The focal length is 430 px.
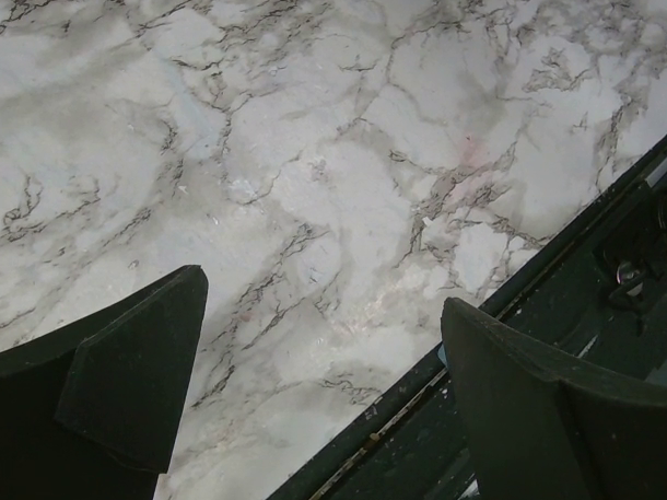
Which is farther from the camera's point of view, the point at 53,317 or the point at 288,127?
the point at 288,127

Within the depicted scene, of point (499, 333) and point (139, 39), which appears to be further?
point (139, 39)

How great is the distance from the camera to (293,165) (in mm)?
279

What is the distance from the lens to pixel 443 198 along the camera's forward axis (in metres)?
0.315

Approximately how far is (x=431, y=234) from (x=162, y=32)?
0.718 ft

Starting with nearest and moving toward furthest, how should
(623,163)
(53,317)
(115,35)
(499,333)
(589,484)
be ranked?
(589,484) < (499,333) < (53,317) < (115,35) < (623,163)

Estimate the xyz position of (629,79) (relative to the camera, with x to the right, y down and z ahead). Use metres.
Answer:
(0.292, -0.168, 0.419)

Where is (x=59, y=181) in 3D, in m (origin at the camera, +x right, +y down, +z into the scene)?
(-0.148, -0.037, 0.230)

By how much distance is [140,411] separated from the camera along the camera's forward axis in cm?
9.5

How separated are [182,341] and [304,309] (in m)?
0.141

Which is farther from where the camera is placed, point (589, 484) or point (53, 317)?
point (53, 317)

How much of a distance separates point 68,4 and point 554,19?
0.396m

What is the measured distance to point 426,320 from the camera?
292 mm

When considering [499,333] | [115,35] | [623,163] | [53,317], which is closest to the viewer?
[499,333]

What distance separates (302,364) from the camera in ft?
0.845

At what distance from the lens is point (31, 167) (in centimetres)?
22.6

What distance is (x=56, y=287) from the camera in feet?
0.723

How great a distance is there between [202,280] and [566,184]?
330 mm

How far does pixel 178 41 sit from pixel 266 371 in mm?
210

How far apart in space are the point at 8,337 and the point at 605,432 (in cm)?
24.9

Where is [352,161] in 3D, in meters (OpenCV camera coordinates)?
(0.013, -0.061, 0.294)

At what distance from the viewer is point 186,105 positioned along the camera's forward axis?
26.1cm

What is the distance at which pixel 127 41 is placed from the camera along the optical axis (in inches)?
10.07
